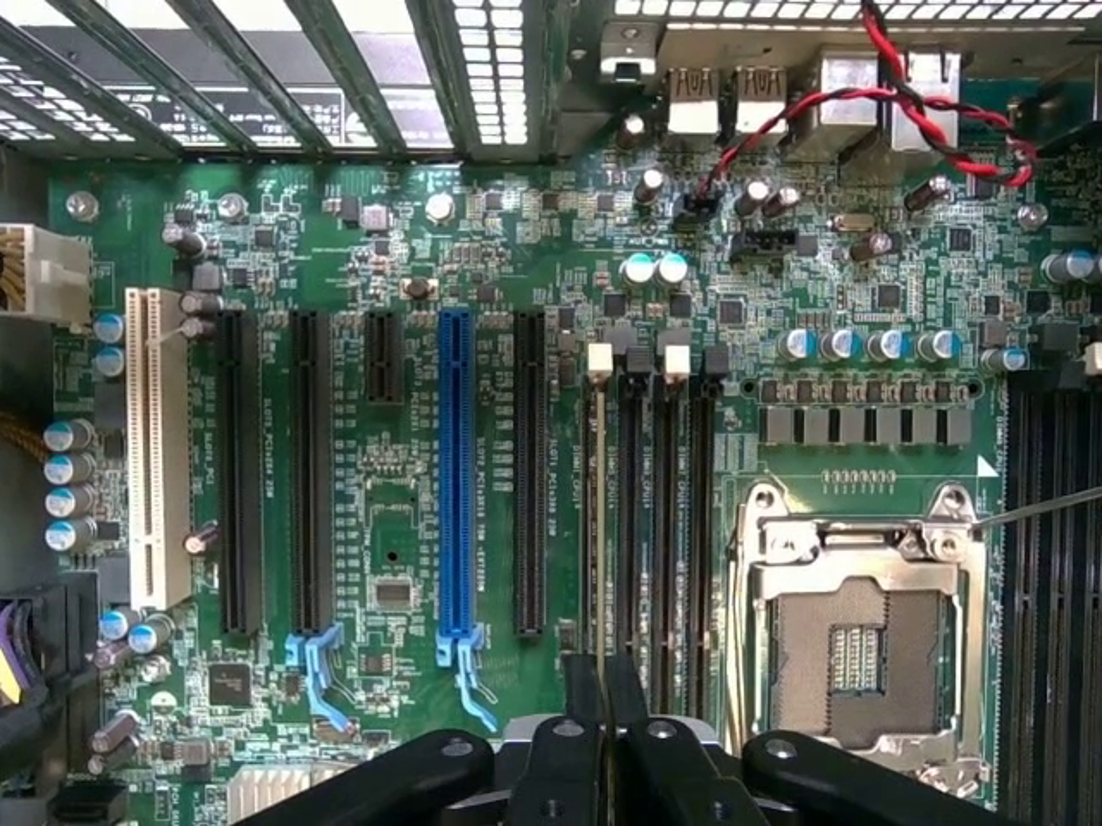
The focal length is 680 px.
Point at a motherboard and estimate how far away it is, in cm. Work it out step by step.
Location: (450, 429)
Edge pixels: (73, 488), (1004, 464)
Apparent size = sqrt((1004 - 73)**2 + (488 - 464)**2) = 931 px
True size ~ 26.8 cm
Depth = focal length * true size / apparent size = 680 * 26.8 / 931 = 19.6 cm
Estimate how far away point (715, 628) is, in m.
0.20
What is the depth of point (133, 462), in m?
0.18
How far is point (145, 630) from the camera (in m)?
0.19
